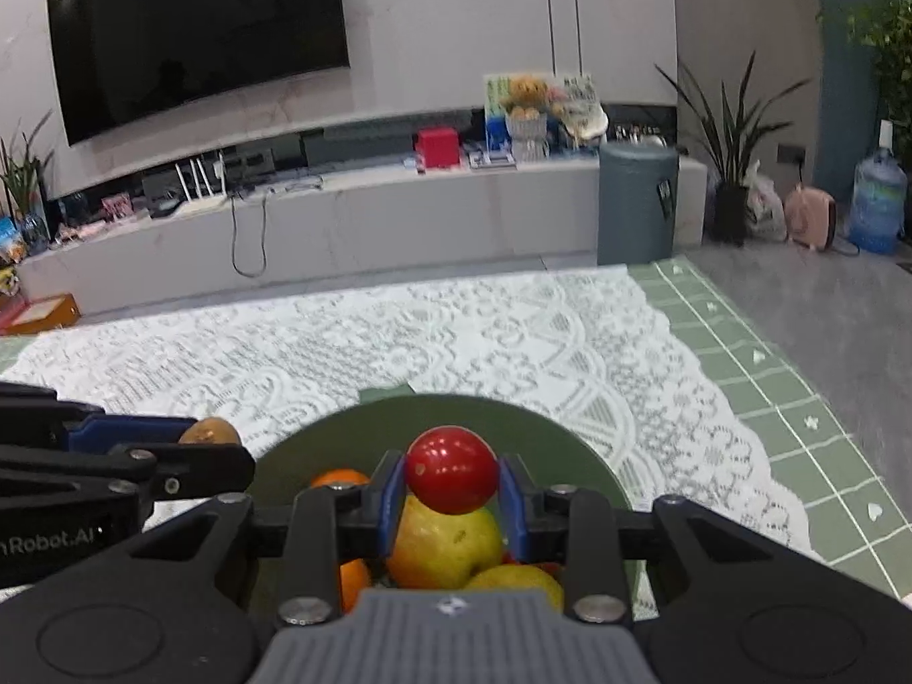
Prompt: Poking the dark television so it drifts toward the red tomato near (452,471): left or right side, as the camera sees it?
1) left
2) right
Response: 1

Prompt: If you cut the picture in two and binned the half with the dark television, which half, right or left, did you bin?
1) right
2) left
Response: 2

Prompt: Treating the picture as a map oriented with south at the top, which is further south: the long white console or the red tomato near (452,471)?
1) the red tomato
2) the long white console
Response: 2

